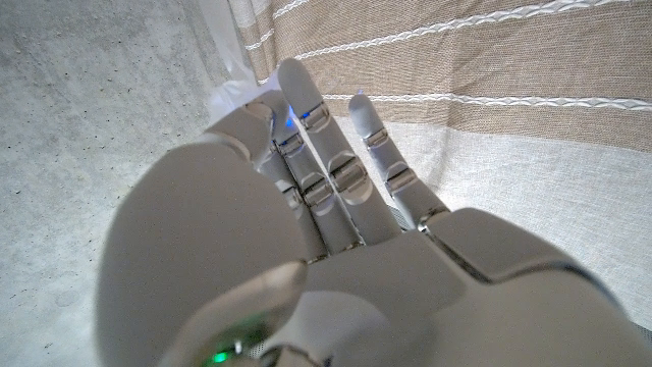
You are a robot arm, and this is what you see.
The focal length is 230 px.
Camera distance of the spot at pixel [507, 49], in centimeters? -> 32.7 centimeters
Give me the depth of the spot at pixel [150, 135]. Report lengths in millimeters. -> 685 millimeters
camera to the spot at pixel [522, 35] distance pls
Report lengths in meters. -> 0.311 meters
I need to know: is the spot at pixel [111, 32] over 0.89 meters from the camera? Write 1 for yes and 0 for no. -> 0
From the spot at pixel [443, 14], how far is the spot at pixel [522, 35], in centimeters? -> 11.7 centimeters
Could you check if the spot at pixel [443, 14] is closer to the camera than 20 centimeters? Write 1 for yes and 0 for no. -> 0
